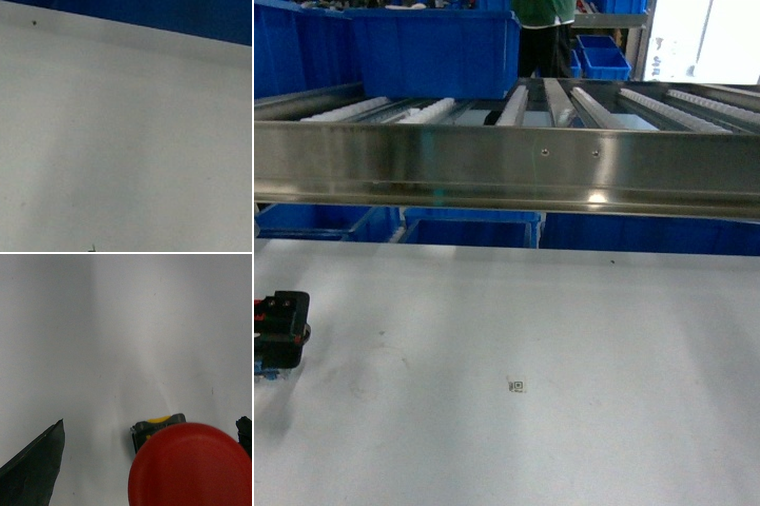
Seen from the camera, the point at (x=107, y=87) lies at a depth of 41.0 cm.
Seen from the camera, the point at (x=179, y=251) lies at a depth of 31.4 cm.
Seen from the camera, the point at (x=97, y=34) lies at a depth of 45.6 cm.
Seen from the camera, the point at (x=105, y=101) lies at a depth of 40.0 cm.
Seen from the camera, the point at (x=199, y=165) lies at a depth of 36.5 cm.
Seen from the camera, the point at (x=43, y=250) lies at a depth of 30.5 cm.
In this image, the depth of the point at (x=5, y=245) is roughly 30.5 cm.
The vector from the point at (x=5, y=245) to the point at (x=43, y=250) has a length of 2.4 cm.
